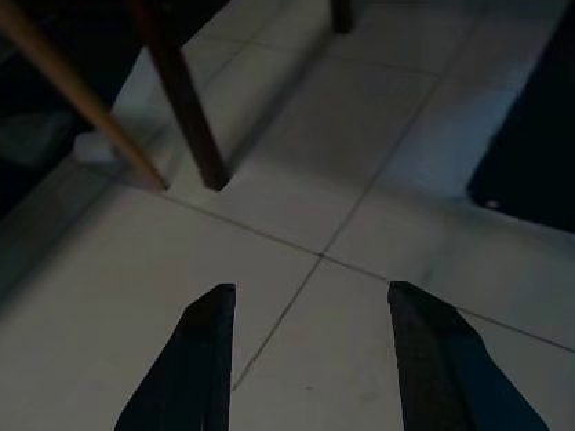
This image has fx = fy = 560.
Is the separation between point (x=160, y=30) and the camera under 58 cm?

No

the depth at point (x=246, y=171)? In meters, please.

Approx. 1.161 m

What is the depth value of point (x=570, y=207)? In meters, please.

Approx. 0.959 m

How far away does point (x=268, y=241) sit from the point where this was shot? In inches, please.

Approx. 40.7 in

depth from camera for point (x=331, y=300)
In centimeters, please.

Approx. 93.3 cm

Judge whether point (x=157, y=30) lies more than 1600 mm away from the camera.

No

